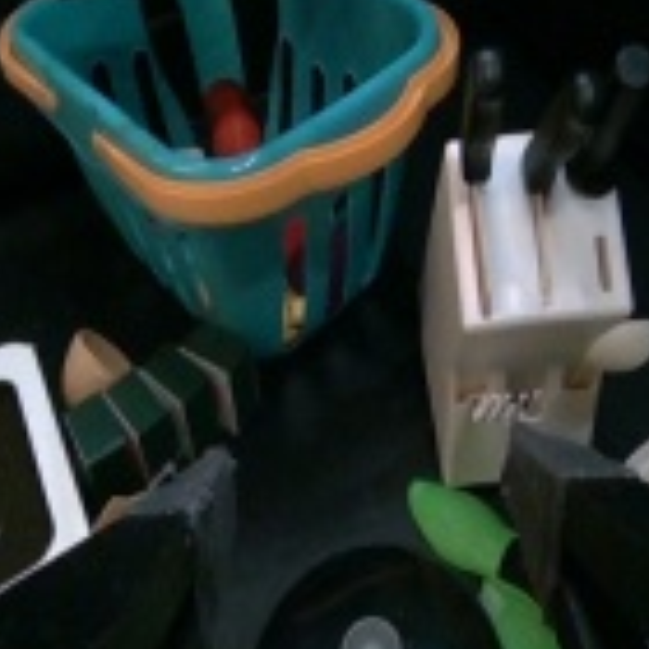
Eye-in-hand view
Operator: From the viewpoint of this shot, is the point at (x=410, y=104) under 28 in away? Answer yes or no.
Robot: Yes.
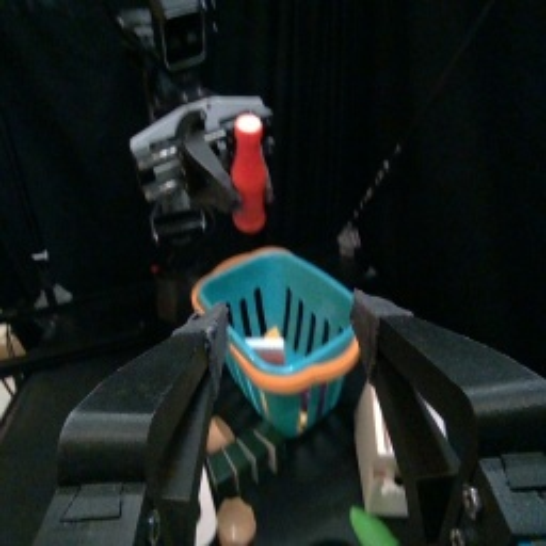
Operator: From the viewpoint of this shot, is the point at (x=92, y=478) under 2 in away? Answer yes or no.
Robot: No.
